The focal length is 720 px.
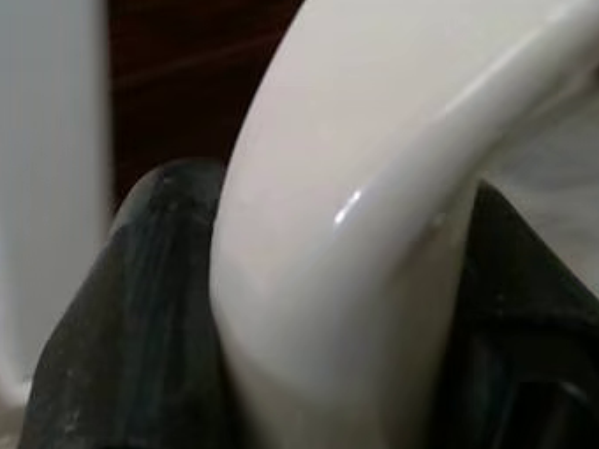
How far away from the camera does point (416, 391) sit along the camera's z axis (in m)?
0.065

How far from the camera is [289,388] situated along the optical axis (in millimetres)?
59

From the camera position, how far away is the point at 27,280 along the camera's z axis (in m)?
0.817

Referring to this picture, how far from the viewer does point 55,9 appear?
2.356 feet

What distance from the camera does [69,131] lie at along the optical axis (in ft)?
2.557

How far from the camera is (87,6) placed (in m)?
0.739

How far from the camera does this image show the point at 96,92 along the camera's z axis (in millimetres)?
782

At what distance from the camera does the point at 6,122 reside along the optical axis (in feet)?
2.402

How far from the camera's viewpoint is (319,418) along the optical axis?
0.200ft
